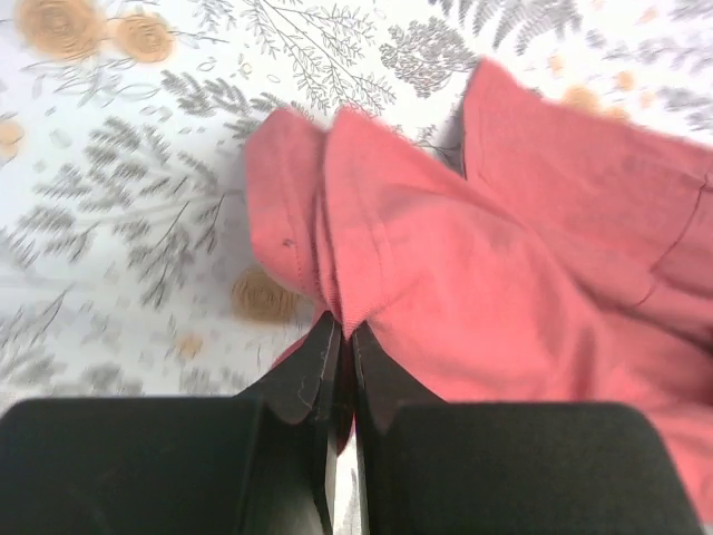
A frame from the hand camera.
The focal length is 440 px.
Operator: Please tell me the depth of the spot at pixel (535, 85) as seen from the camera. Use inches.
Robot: About 13.0 inches
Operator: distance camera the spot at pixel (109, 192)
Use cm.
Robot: About 23.5 centimetres
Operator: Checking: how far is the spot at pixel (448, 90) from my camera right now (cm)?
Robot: About 30.6 centimetres
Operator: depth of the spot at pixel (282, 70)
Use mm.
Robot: About 267 millimetres
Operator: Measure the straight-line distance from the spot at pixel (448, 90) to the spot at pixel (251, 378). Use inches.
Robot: About 9.2 inches
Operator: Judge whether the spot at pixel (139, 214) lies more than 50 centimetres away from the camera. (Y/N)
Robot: N
